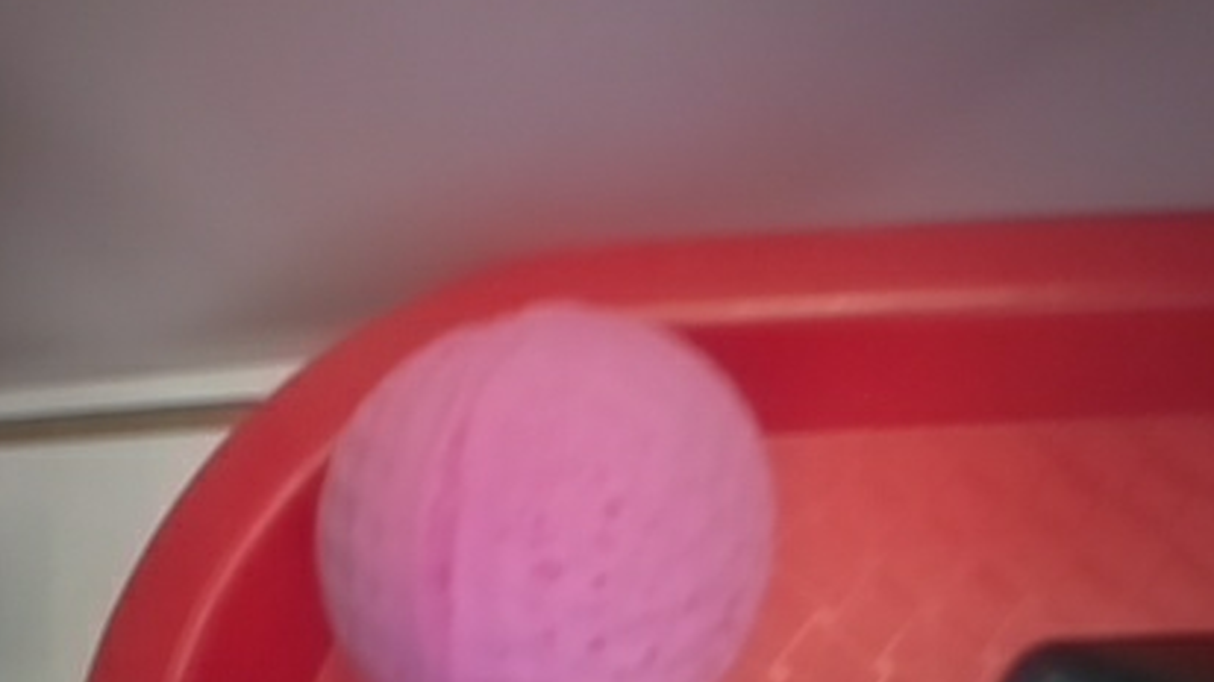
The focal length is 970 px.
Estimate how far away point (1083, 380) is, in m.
0.108
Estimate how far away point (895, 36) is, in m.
0.083
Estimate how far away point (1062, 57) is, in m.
0.085
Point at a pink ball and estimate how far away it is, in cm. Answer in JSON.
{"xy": [548, 510], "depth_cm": 7.1}
